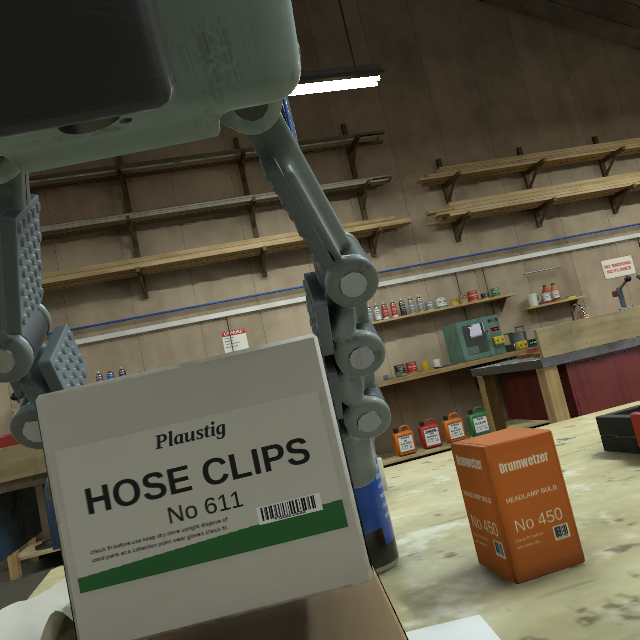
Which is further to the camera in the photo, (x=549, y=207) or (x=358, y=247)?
(x=549, y=207)

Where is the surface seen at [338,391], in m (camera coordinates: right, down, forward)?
(0.006, 0.022, 0.177)

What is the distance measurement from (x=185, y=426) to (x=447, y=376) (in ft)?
20.70

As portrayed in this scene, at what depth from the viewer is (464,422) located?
622.4 cm

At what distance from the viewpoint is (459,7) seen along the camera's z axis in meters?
6.97

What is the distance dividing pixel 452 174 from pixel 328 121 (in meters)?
1.48

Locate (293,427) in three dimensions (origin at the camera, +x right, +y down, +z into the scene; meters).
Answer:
(-0.006, 0.026, 0.139)

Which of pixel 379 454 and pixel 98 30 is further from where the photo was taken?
pixel 379 454

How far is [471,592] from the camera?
363 millimetres

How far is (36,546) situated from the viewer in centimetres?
491.9

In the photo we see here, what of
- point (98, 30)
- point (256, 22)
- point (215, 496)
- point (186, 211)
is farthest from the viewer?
point (186, 211)

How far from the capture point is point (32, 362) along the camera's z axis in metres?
0.16

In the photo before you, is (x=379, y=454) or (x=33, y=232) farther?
(x=379, y=454)

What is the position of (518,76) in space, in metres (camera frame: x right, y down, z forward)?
(2.371, -2.909, 6.985)

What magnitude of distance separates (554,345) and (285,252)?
380.3 centimetres

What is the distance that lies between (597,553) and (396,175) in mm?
6400

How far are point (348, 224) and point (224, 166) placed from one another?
4.741 ft

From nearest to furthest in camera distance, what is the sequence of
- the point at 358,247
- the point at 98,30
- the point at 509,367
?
the point at 98,30 → the point at 358,247 → the point at 509,367

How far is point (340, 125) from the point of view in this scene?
21.191 ft

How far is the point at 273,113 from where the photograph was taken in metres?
0.14

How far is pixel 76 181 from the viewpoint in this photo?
5663 millimetres

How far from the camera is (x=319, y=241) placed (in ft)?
0.50

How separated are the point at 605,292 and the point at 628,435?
6846mm
